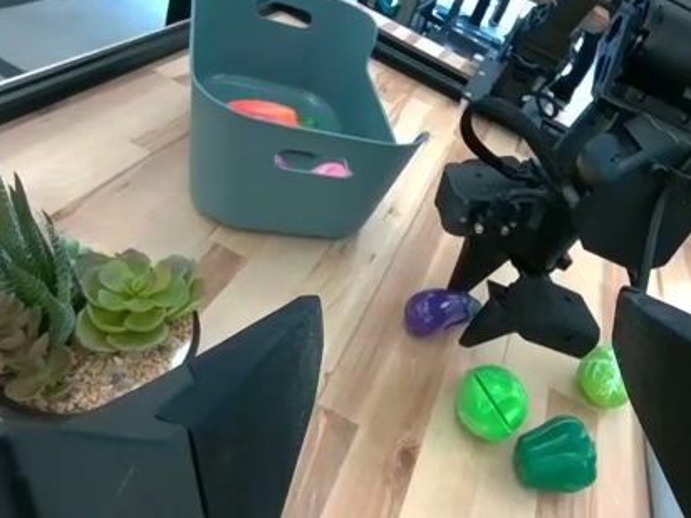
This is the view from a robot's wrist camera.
Question: Edge to edge, how wide is the eggplant? Use a full sentence.
Answer: For the eggplant, the width is 1.3 inches.

